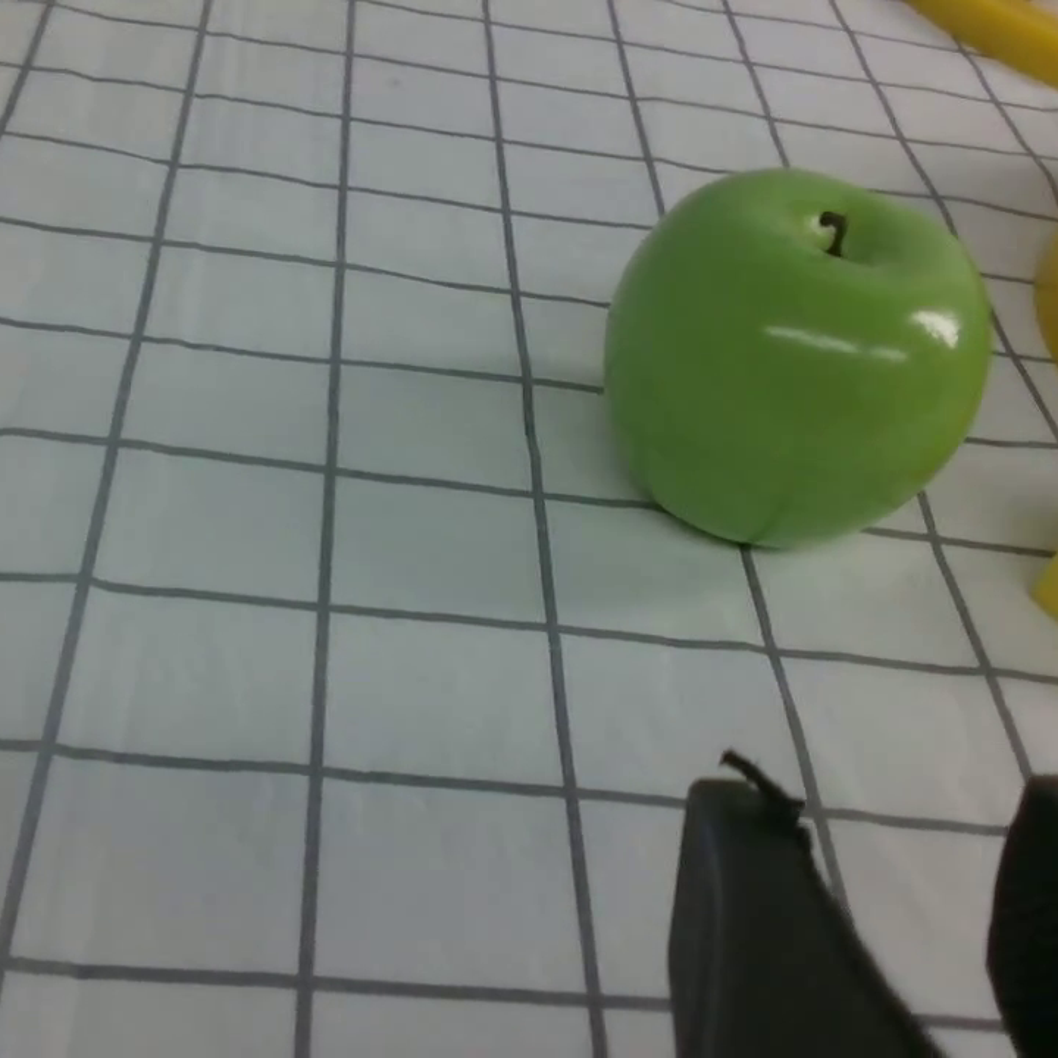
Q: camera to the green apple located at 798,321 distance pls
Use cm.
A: 26.0
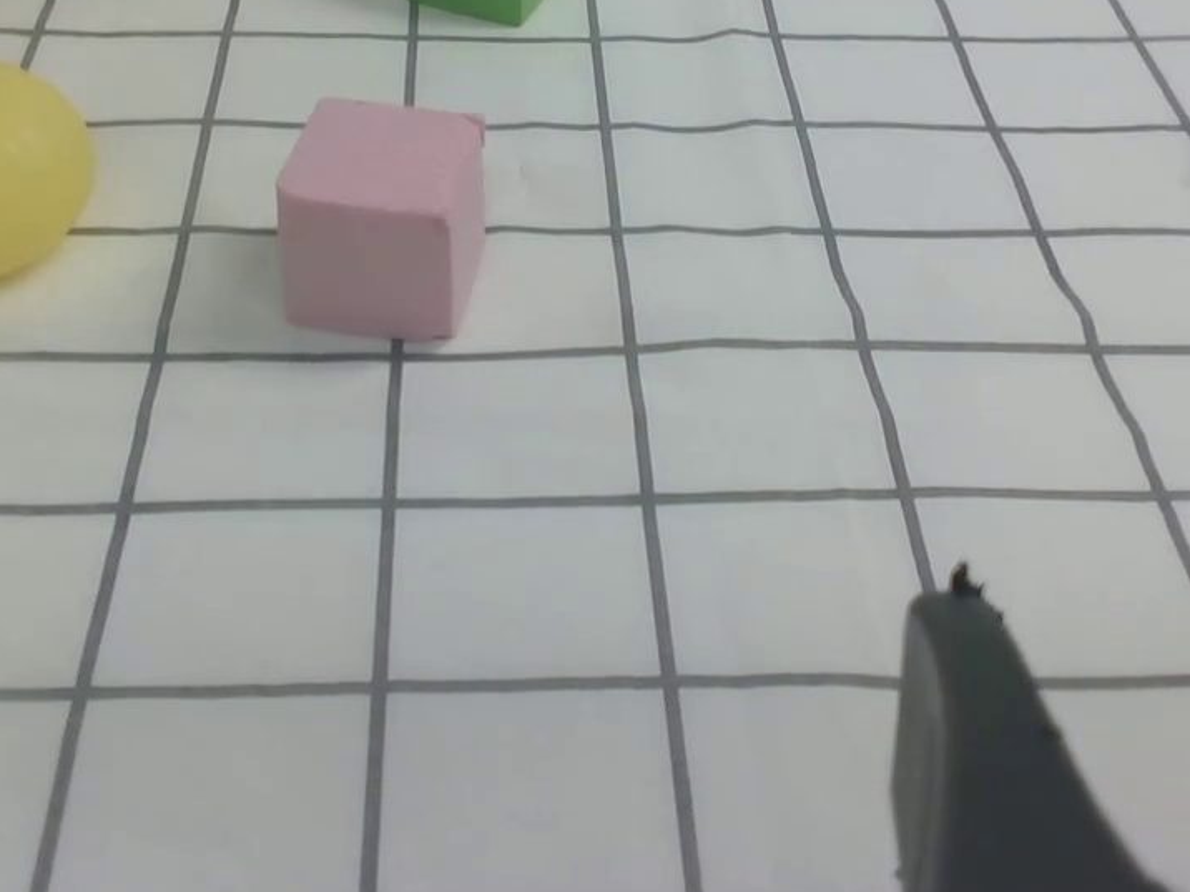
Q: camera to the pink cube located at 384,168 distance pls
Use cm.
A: 29.2
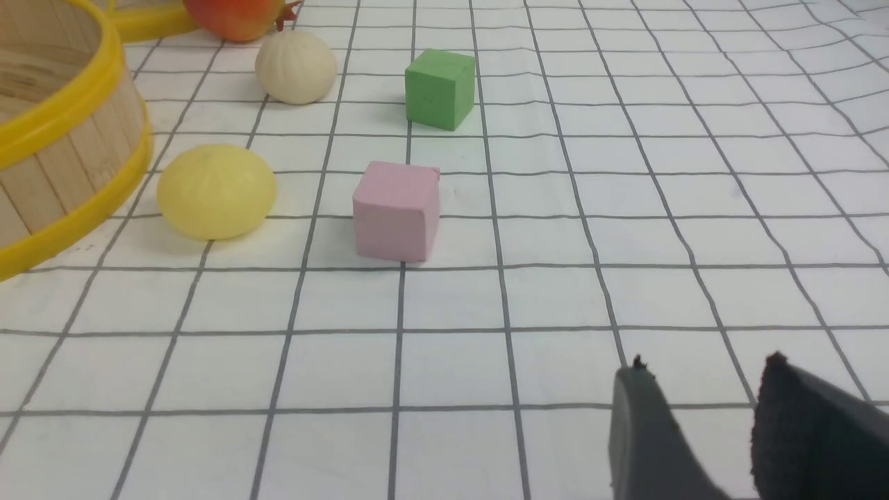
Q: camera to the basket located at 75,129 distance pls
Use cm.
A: 29.5
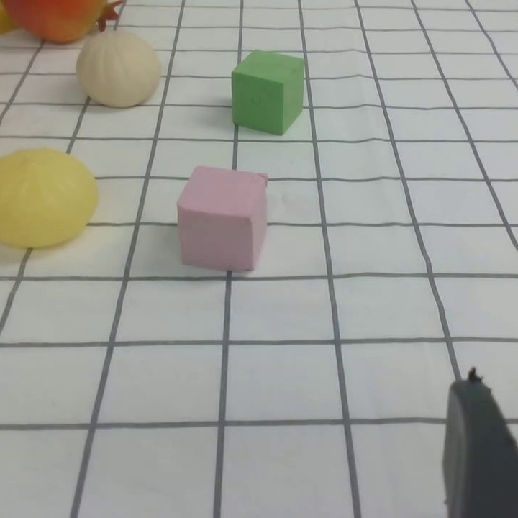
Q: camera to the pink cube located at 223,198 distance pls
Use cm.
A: 29.2
